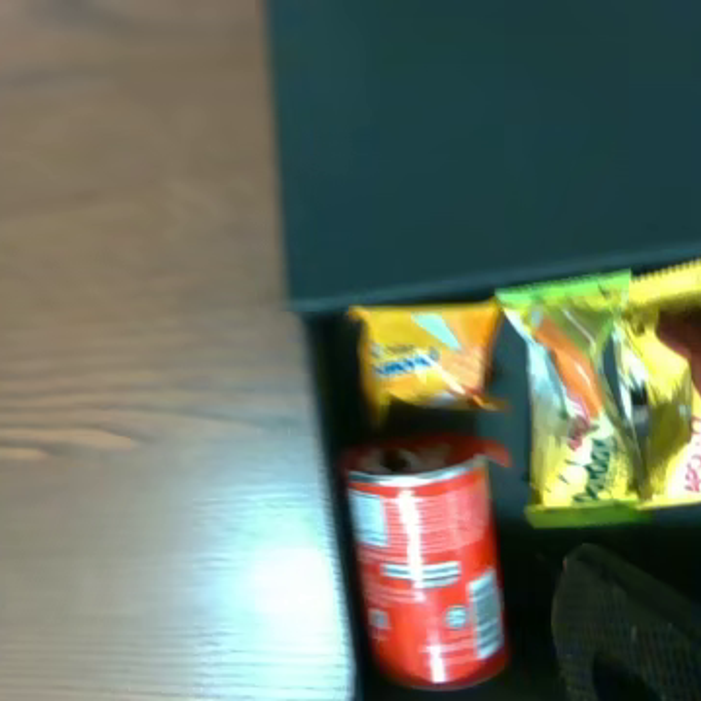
Lining up the fingers on the box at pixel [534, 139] means moving them 11.0 cm right and 3.8 cm up.
The approach depth from the fingertips to the yellow snack packet at pixel [425, 343] is about 19.6 cm.
Along the tool axis, the box sits beyond the tool tip by 19.2 cm.
From the hand's current position, the yellow snack packet at pixel [425, 343] is to the right.
